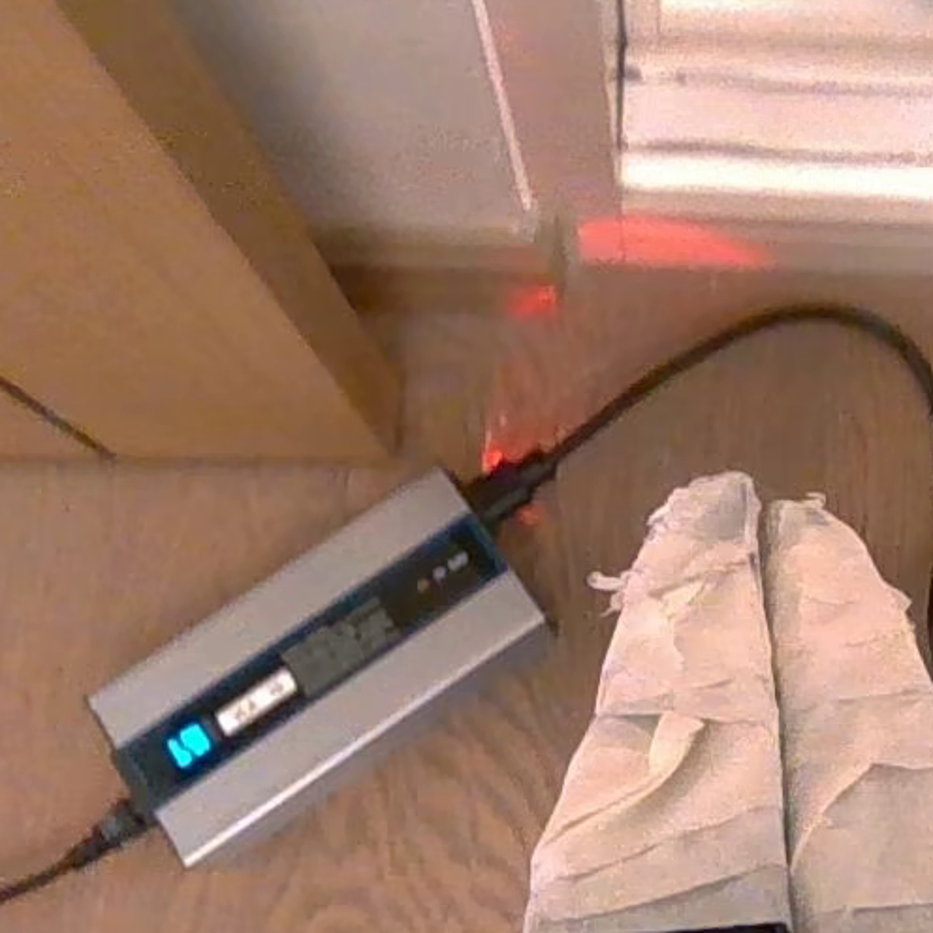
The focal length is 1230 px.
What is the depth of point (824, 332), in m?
0.685
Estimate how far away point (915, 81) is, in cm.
64.3
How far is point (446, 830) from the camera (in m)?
0.634
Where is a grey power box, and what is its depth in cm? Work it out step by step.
Location: (256, 711)
Edges: (134, 794), (499, 551)
Apparent size = √((499 - 134)² + (794 - 551)²) = 438 px
Real size ≈ 21.1 cm
Depth = focal length × real size / apparent size = 1230 × 21.1 / 438 = 59.3 cm
